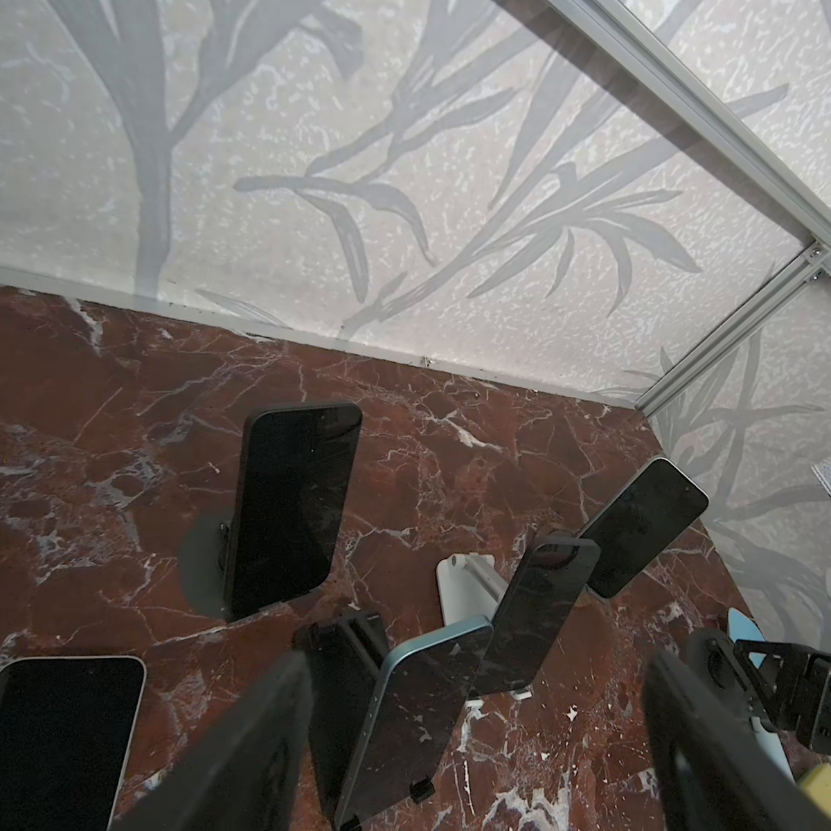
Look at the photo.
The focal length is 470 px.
Prompt: After a pan to centre the grey round-based stand at (x=200, y=555) that stops halfway, on which side of centre does the grey round-based stand at (x=200, y=555) remain, left or right?
Response: left

Prompt: Facing the lens head-on, would the grey round-based stand at (x=200, y=555) be off to your right or left?
Response: right

